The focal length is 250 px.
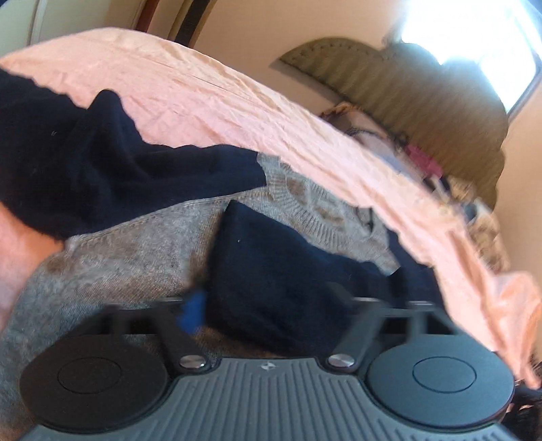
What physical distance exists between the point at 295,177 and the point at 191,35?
0.964 meters

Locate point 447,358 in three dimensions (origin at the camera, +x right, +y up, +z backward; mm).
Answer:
(51, -37, -50)

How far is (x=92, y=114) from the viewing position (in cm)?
14.4

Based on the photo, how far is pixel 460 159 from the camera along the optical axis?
128.0cm

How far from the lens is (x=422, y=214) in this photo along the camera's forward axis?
0.497 meters

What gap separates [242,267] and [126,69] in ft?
1.066

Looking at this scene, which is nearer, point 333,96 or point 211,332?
point 211,332

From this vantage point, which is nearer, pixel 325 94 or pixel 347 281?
pixel 347 281

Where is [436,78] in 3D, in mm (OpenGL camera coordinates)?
(912, 794, -968)

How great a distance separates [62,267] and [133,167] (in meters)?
0.090

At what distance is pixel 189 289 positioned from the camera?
0.136 m

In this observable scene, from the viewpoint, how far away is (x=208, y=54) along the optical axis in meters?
1.009

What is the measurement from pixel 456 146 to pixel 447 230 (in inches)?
45.22

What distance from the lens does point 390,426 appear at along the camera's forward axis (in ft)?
0.115

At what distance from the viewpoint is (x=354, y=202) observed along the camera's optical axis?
0.335m

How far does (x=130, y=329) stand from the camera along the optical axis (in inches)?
3.00

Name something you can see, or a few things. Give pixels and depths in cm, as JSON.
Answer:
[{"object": "grey knit sweater", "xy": [135, 258], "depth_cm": 12.6}, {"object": "padded olive headboard", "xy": [423, 98], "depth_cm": 106.5}, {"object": "pink bedsheet", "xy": [209, 102], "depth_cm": 31.2}]
